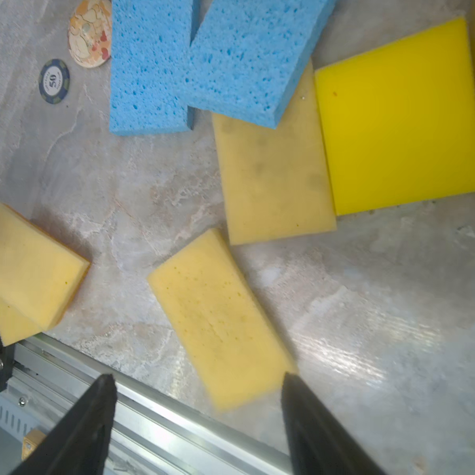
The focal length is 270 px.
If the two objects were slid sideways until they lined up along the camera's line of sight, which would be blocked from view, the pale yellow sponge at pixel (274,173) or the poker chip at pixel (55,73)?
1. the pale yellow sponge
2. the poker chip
2
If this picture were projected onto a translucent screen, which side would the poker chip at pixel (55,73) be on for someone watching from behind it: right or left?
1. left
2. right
2
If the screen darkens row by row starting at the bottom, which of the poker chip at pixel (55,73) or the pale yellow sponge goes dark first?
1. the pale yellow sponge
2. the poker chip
1
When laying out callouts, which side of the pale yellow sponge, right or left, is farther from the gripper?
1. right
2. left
1
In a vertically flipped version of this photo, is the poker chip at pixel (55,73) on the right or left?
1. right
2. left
2
